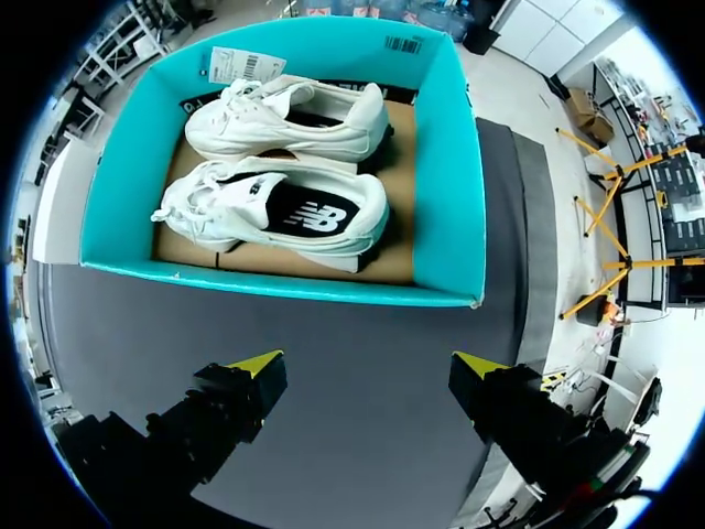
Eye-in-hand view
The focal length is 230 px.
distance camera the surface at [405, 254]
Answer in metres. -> 0.276 metres
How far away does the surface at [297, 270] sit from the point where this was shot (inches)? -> 10.5 inches
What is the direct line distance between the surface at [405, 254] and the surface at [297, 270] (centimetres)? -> 13.1 centimetres
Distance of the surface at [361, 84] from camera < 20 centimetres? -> No
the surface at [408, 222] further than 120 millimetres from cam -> Yes
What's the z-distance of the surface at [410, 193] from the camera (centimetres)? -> 27.9 centimetres
